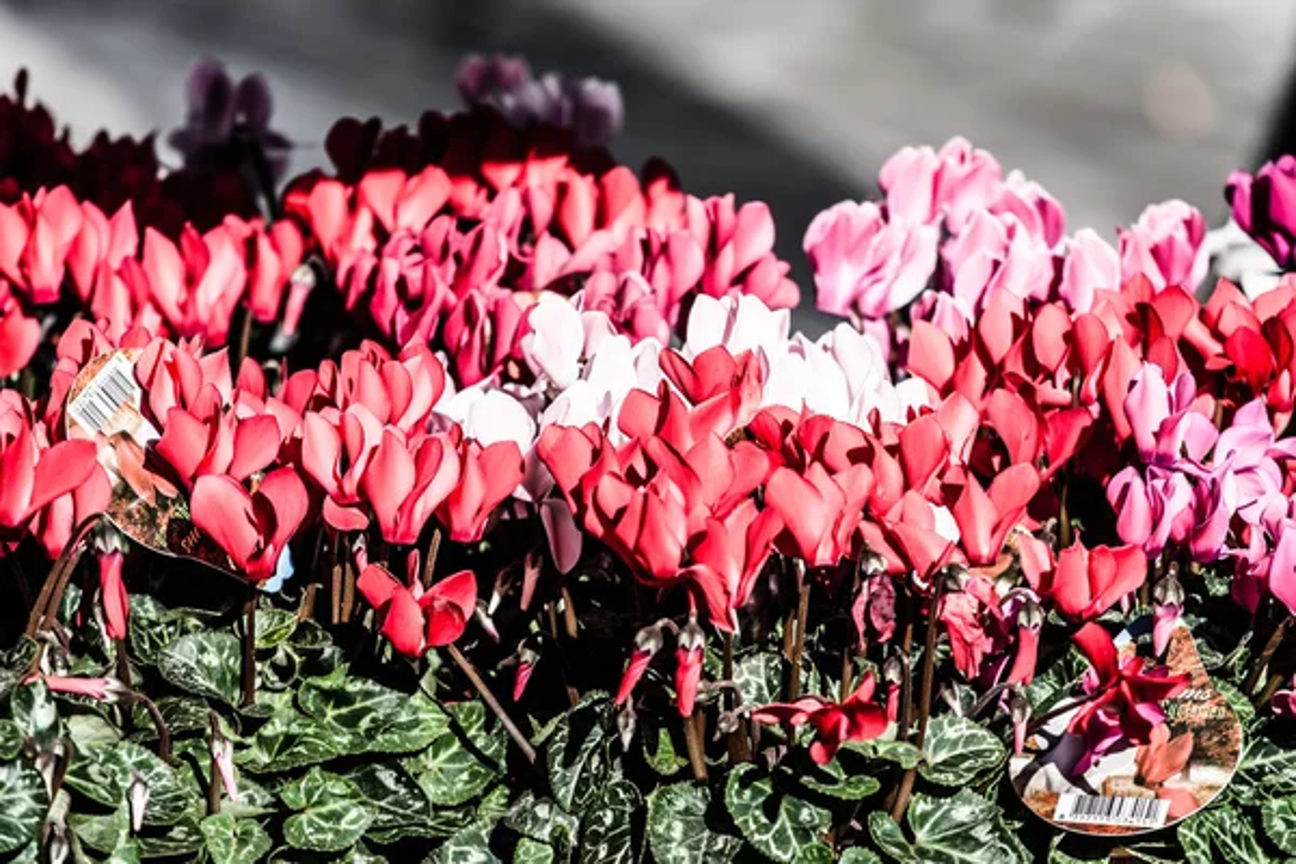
The maximum extent of the pink cyclamen flower at (832, 718) is roughly 0.035 metres.
Judging from the image, the barcode label at (1111, 811) is about 0.033 metres long.
Looking through the camera, the printed tag with image at (1130, 765) is about 0.732 metres away.
The printed tag with image at (1130, 765) is roughly 0.065 metres across.
The width of the flower stem at (923, 696) is 0.003 metres.
The pink cyclamen flower at (832, 718) is at a depth of 0.683 metres.
